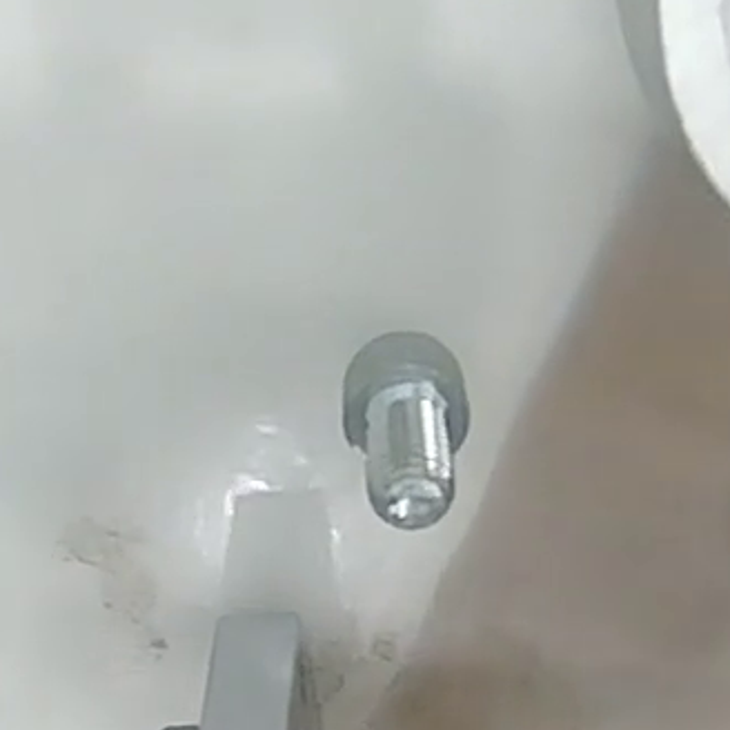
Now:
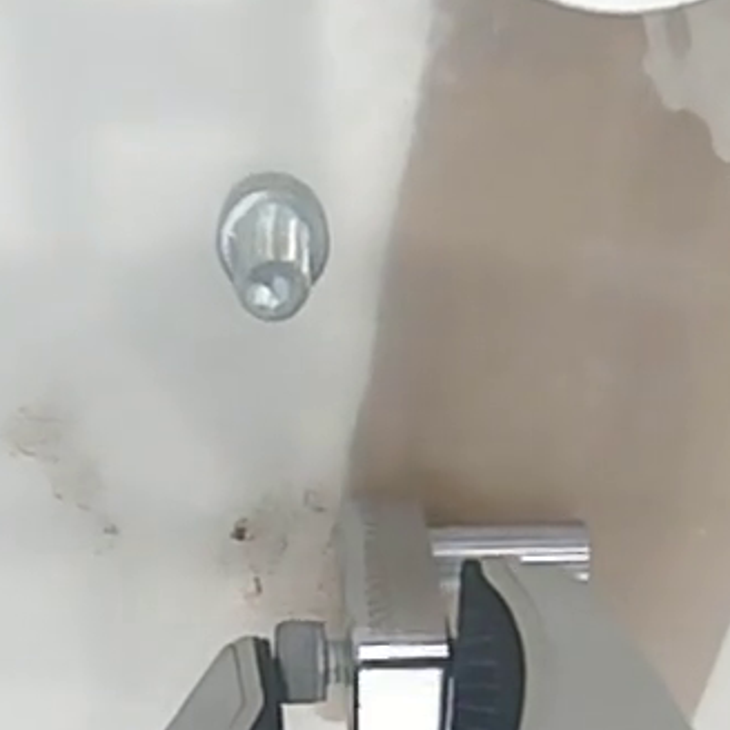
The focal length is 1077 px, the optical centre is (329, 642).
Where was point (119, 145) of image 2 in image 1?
[249, 277]
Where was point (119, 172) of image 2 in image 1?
[243, 304]
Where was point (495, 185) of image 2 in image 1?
[650, 378]
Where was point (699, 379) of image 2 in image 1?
out of view
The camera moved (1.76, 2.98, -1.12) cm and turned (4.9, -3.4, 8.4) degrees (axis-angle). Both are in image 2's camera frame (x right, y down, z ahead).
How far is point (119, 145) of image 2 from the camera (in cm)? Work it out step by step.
In image 1: (249, 277)
Lens distortion: too large to triangulate
Depth ≈ 11.7 cm
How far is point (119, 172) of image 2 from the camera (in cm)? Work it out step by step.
In image 1: (243, 304)
Lens distortion: small
With the camera's turn undone = (243, 304) rotated by (-4.9, 3.4, -8.4) degrees = (268, 415)
Parallax in y = 415 − 172 = 243 px
Pixels from centre = 415 − 642 = -227 px
Depth = (focal length × move down − pixels from centre × move ahead) ÷ parallax = (1077 × 2.98 − (-227) × (-1.12)) ÷ 243 = (3209.46 − 254.24) ÷ 243 = 2955.22 ÷ 243 = 12.2 cm
